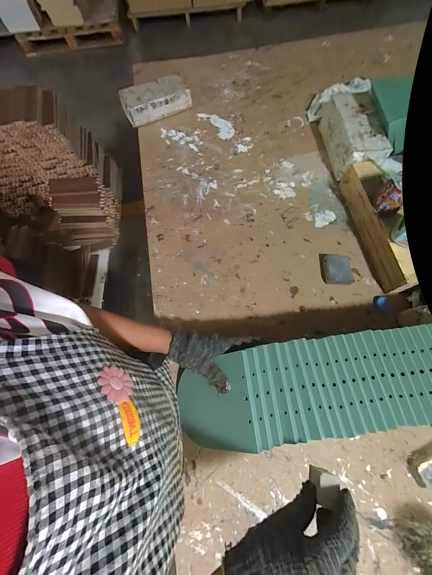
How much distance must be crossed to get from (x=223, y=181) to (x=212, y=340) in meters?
0.478

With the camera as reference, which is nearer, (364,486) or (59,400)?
(59,400)

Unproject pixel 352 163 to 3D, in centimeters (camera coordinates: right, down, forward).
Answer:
(35.3, -32.3, 60.8)

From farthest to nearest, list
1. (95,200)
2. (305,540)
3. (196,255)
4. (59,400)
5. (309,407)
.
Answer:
(95,200), (196,255), (309,407), (305,540), (59,400)

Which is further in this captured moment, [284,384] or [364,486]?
[364,486]

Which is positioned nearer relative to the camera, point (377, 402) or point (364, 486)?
point (377, 402)

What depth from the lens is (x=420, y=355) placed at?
0.396m

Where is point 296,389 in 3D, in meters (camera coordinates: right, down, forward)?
(0.128, 0.161, 0.371)

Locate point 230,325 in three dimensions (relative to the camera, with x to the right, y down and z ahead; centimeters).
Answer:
(3.4, 8.6, 53.8)

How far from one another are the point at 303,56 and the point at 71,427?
3.766ft

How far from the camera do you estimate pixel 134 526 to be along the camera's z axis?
183 mm

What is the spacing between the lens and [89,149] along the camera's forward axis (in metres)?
1.333

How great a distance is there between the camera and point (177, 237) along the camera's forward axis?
61.3 centimetres

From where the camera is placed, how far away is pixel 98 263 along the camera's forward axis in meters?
1.357

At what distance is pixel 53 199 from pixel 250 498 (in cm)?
152.9

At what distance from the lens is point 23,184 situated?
1349mm

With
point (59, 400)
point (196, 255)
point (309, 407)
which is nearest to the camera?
point (59, 400)

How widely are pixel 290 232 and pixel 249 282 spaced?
0.186 meters

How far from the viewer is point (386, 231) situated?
1.792 feet

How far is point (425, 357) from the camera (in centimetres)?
39.5

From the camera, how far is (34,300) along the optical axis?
247mm

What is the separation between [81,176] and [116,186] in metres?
0.184

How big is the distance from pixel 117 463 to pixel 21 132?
152.8 centimetres
